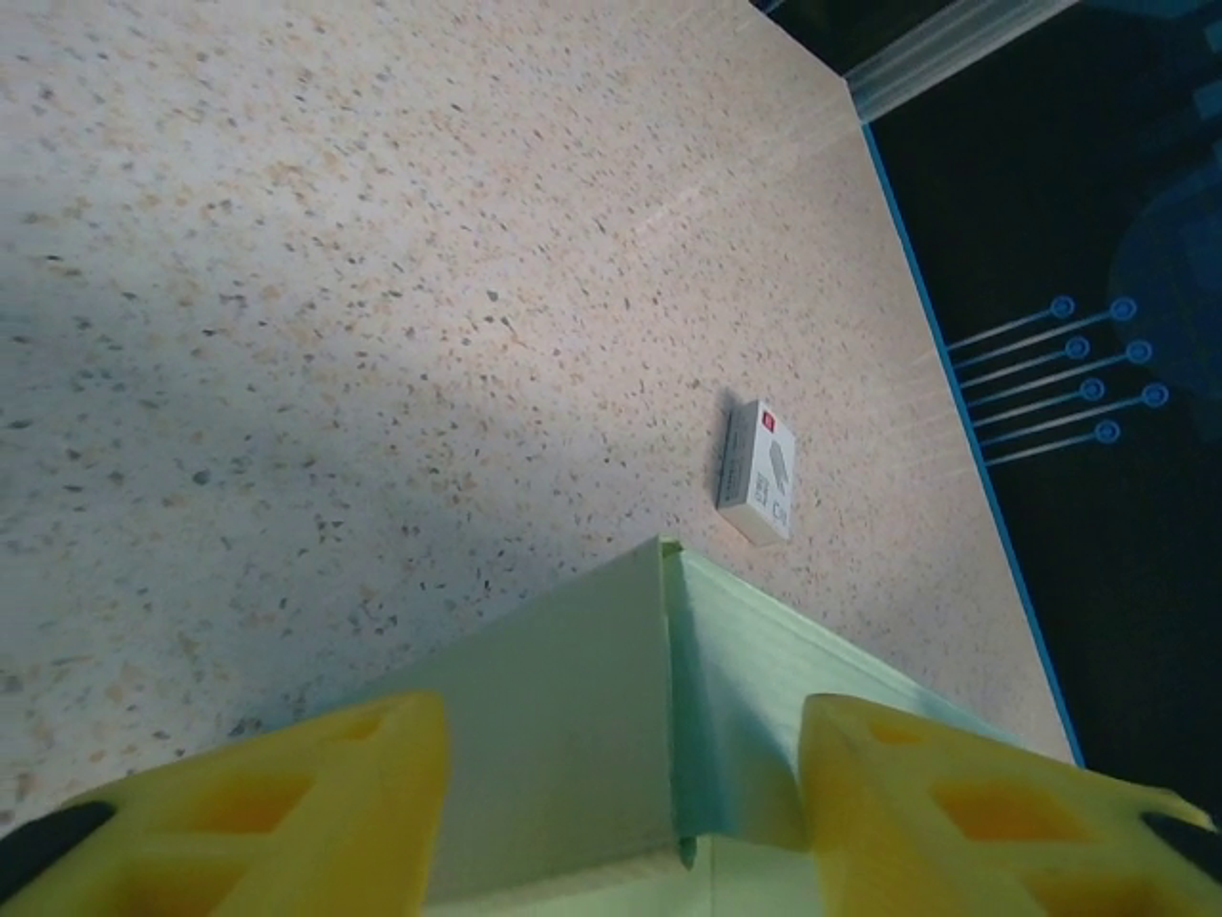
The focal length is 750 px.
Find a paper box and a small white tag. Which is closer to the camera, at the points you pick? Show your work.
Paper box: at (573, 746), depth ≈ 9.8 cm
Small white tag: at (758, 469), depth ≈ 30.3 cm
Compare the depths: 9.8 < 30.3
Closer to the camera: paper box
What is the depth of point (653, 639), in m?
0.102
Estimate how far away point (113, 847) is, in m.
0.058
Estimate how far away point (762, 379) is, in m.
0.363
